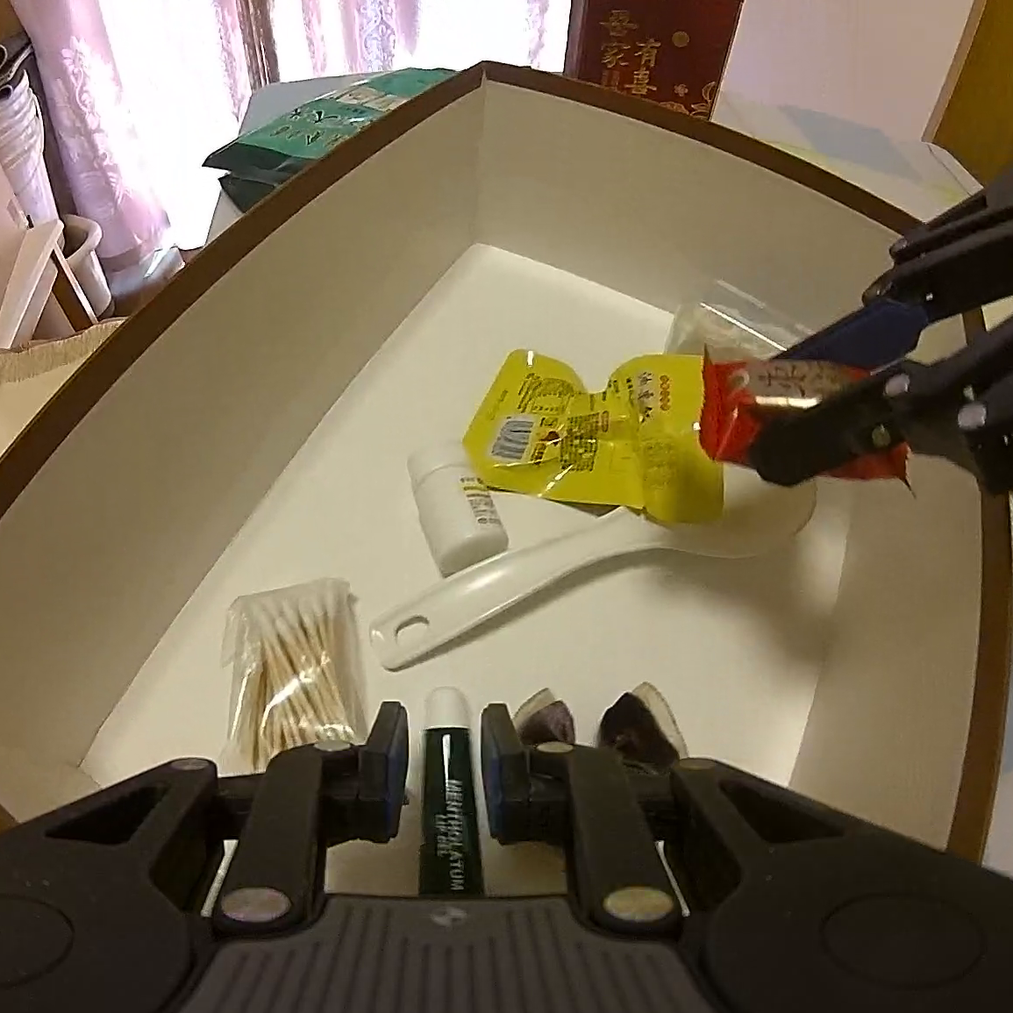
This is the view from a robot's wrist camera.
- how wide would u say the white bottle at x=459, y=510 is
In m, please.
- 0.028 m.
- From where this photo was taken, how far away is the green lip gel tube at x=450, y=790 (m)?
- 0.197 m.
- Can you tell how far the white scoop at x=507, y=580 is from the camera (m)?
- 0.231 m.
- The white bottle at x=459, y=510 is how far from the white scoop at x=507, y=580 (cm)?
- 3.0 cm.
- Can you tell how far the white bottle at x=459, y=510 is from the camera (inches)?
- 9.2 in.
